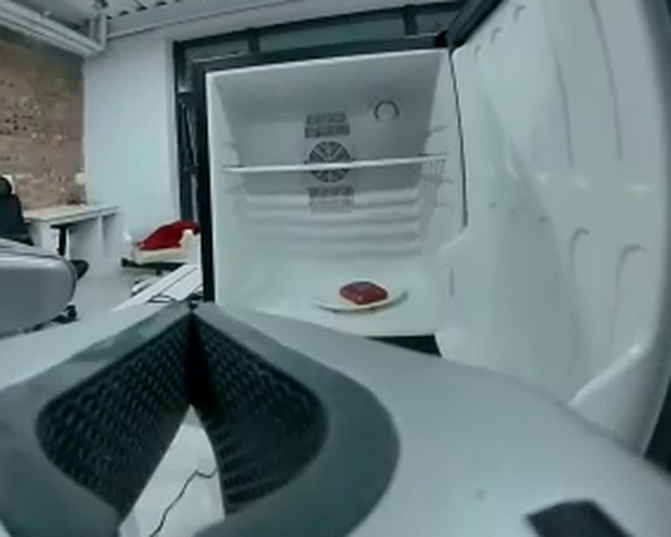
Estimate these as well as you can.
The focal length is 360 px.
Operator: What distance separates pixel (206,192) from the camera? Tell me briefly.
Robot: Pixel (206,192) sits 0.527 meters from the camera.
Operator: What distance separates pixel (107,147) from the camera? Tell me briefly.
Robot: Pixel (107,147) sits 3.225 meters from the camera.
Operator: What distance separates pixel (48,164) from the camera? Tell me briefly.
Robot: Pixel (48,164) sits 2.699 meters from the camera.
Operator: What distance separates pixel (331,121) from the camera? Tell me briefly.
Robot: Pixel (331,121) sits 0.698 meters from the camera.
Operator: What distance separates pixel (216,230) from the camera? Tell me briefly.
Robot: Pixel (216,230) sits 0.546 meters from the camera.
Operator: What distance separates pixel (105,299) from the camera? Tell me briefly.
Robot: Pixel (105,299) sits 2.692 meters from the camera.
